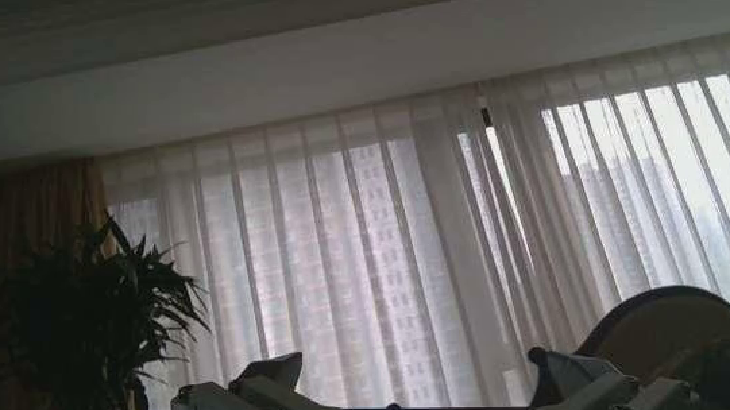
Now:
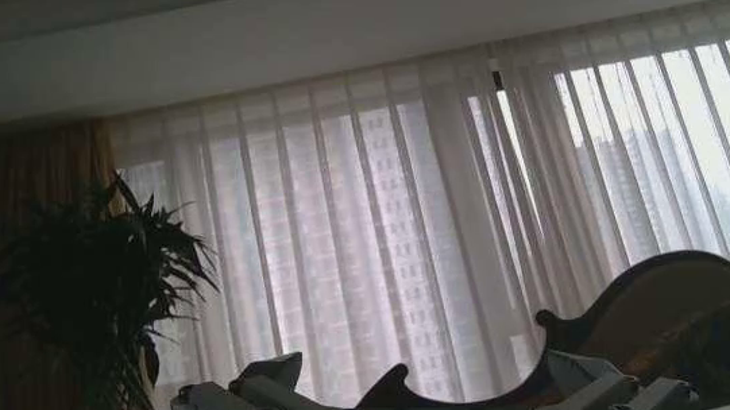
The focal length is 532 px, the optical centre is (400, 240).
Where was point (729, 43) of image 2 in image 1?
[709, 80]
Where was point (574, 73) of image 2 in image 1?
[560, 109]
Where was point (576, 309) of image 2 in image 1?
[569, 345]
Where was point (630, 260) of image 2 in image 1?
[621, 295]
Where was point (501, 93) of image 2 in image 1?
[490, 129]
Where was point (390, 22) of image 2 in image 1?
[380, 63]
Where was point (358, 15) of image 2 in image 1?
[348, 57]
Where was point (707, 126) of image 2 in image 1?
[692, 159]
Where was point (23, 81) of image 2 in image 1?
[16, 123]
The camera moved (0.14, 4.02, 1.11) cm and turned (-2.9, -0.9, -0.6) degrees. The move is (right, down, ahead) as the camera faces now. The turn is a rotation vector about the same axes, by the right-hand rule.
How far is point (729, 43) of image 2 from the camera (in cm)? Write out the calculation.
Same point in image 1: (709, 80)
Lens distortion: small
Corrected for the turn = (709, 80) rotated by (2.9, 0.9, 0.6) degrees = (727, 52)
Disparity in y = 52 - 43 = 9 px, too small to triangulate
Depth by eye ≈ 276.7 cm
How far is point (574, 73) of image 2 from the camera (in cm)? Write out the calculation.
Same point in image 1: (560, 109)
Lens distortion: small
Corrected for the turn = (560, 109) rotated by (2.9, 0.9, 0.6) degrees = (573, 81)
Disparity in y = 81 - 73 = 8 px, too small to triangulate
Depth by eye ≈ 274.3 cm
